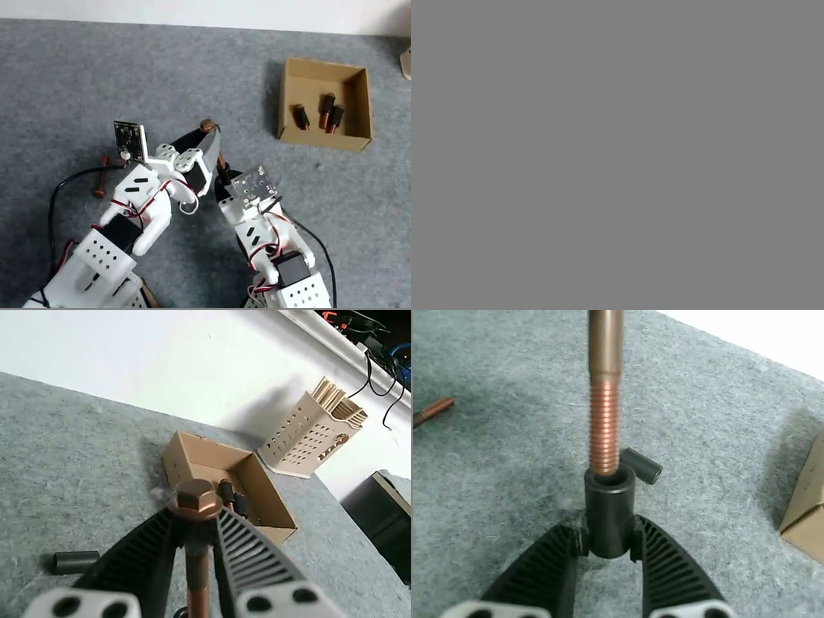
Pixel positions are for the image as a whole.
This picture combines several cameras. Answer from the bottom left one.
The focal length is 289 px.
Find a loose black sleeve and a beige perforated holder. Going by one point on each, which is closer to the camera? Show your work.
Loose black sleeve: at (76, 562), depth ~ 23.7 cm
Beige perforated holder: at (315, 432), depth ~ 54.0 cm
Comparison: 23.7 < 54.0
Closer: loose black sleeve
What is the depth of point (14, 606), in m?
0.204
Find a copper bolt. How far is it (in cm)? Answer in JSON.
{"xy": [195, 502], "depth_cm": 11.3}
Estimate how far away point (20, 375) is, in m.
0.386
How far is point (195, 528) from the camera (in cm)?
11.5
